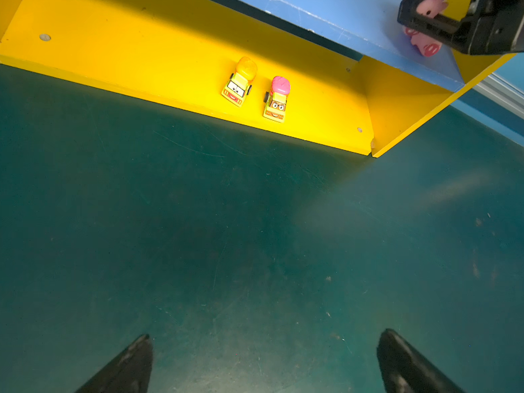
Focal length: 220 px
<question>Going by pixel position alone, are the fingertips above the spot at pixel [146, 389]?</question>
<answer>yes</answer>
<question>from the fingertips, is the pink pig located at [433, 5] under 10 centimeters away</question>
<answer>no</answer>
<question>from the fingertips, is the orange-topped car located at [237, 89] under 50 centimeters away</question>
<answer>yes</answer>
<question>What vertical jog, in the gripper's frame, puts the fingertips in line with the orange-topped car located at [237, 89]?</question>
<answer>9.0 centimeters up</answer>
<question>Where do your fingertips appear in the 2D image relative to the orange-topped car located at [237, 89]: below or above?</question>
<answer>below</answer>
